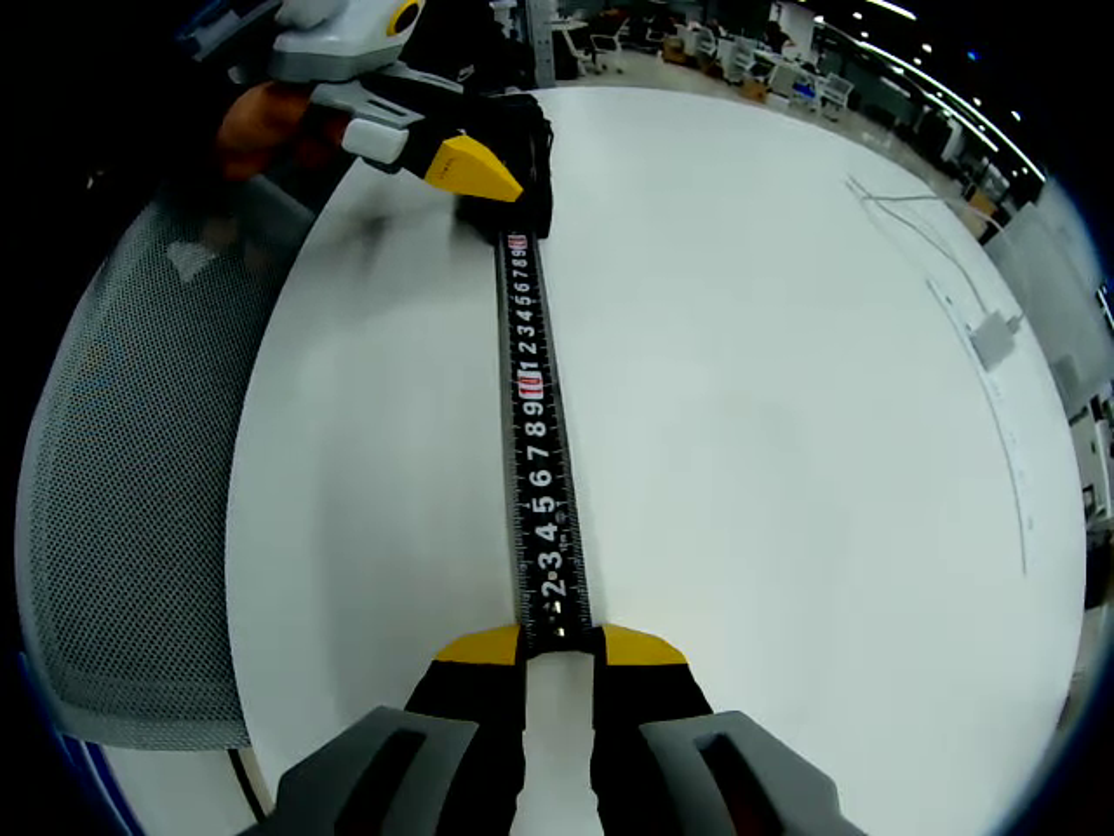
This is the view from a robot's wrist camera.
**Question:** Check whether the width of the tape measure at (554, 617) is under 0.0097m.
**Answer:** nope

